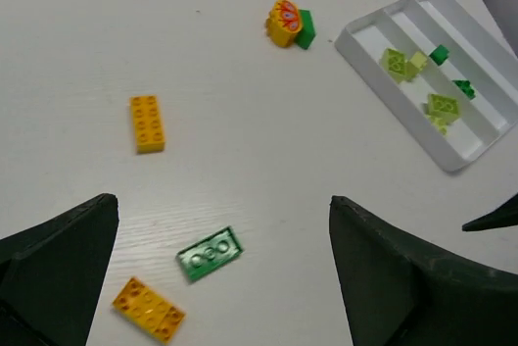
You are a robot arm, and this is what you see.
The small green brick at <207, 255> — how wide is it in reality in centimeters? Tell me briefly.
The small green brick at <207, 255> measures 3.3 cm across.
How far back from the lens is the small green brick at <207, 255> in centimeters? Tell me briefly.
The estimated depth of the small green brick at <207, 255> from the camera is 39.9 cm.
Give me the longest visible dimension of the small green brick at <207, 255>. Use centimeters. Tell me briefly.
The actual length of the small green brick at <207, 255> is close to 6.4 cm.
